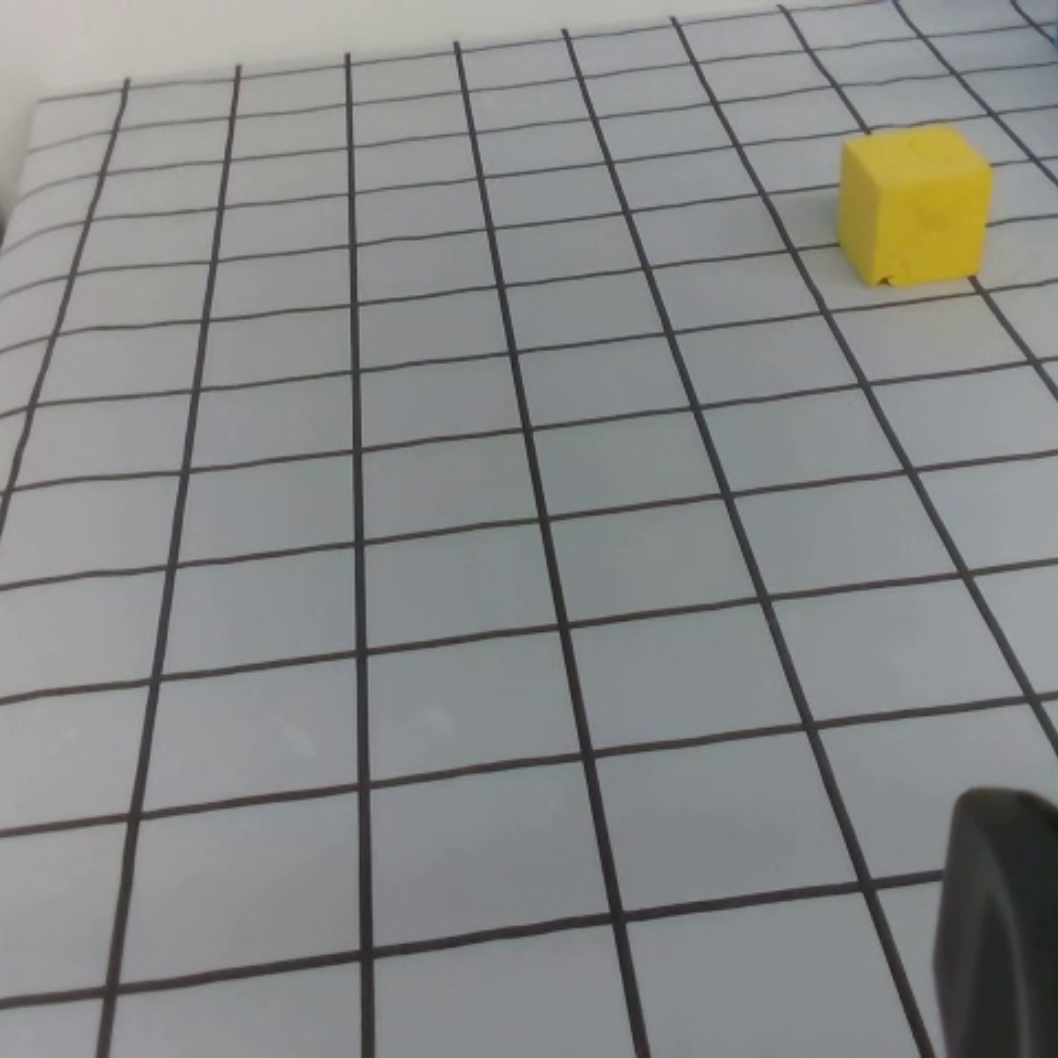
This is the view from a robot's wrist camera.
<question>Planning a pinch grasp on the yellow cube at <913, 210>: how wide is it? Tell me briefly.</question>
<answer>Approximately 48 millimetres.</answer>
